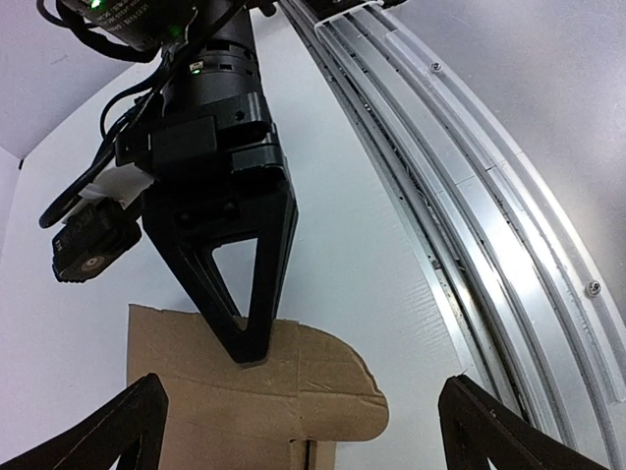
- What distance is the cardboard at pixel x=246, y=393 from the camera at? A rough figure will do.
- Approx. 14 cm.
- I'd like to know how much farther point x=409, y=455 is than point x=215, y=308 from where the camera is. A rough figure will do.
- Approx. 5 cm.
- Say whether point x=584, y=191 is located less than 40 cm from the camera that shot this. (Y/N)
- Y.
- How much distance separates the camera from point x=378, y=445? A rough figure will do.
- Approx. 20 cm.
- Which is further into the scene, point x=408, y=43 or point x=564, y=92?
- Point x=408, y=43.
- I want to know how far point x=269, y=145 is from the camera. A rough figure will do.
- Approx. 13 cm.
